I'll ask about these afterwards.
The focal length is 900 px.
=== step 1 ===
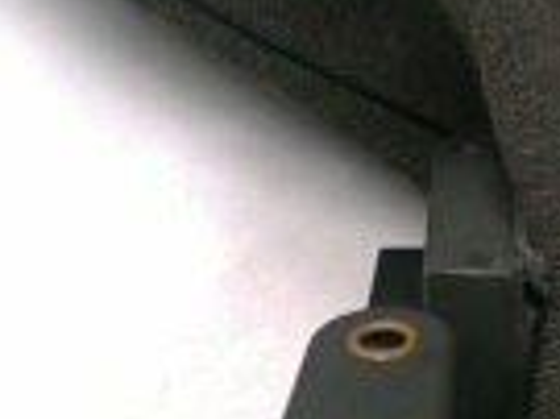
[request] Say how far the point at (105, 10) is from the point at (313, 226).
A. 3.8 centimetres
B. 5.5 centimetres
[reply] B. 5.5 centimetres
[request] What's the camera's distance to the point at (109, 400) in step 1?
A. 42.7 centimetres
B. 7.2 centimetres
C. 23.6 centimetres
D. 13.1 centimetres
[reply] D. 13.1 centimetres
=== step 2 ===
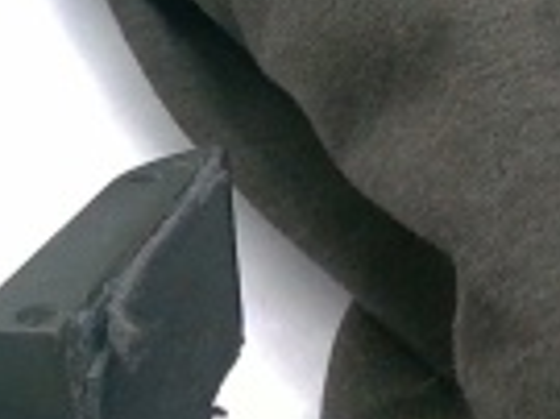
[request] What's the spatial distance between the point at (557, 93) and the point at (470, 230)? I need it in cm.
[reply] 2.3 centimetres
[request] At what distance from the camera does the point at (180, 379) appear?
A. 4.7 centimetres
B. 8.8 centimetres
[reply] B. 8.8 centimetres
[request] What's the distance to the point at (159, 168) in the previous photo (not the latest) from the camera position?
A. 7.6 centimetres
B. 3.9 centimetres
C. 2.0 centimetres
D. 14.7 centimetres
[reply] D. 14.7 centimetres
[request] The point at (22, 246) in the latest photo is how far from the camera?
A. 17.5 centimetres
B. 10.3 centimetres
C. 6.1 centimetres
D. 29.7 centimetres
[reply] A. 17.5 centimetres
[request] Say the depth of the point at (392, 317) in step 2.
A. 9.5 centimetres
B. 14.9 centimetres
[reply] B. 14.9 centimetres
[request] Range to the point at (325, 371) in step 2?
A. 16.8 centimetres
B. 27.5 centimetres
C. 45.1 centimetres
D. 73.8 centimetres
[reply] A. 16.8 centimetres
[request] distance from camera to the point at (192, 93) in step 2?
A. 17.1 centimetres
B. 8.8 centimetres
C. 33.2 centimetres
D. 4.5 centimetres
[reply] A. 17.1 centimetres
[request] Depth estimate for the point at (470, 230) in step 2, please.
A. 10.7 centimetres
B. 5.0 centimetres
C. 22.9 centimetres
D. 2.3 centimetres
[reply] A. 10.7 centimetres
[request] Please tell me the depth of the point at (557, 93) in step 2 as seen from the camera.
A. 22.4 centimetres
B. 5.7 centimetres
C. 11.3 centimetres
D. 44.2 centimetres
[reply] C. 11.3 centimetres
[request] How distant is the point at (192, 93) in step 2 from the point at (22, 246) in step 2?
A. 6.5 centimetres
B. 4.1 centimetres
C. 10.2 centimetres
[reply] B. 4.1 centimetres
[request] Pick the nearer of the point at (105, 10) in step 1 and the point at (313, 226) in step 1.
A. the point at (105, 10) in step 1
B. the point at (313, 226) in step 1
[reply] B. the point at (313, 226) in step 1
